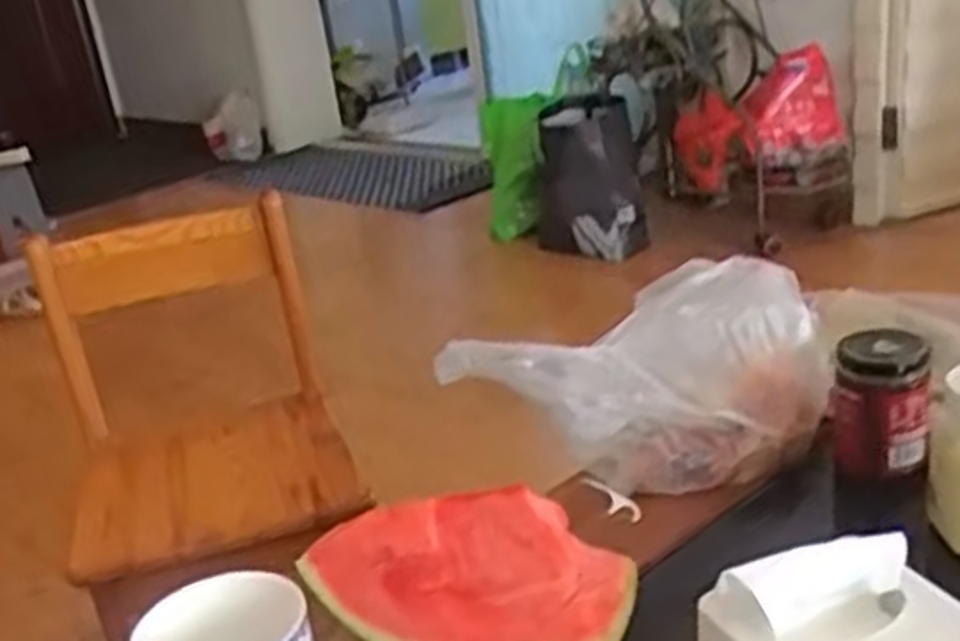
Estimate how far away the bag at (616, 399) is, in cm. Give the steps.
Edges: (441, 385), (787, 267)
Actual span ≈ 28.4 cm
Apparent span = sqrt((787 - 441)^2 + (385 - 267)^2) = 366 px
Focal length ≈ 1110 px
Distance from the camera = focal length * actual span / apparent span = 1110 * 28.4 / 366 = 86.1 cm
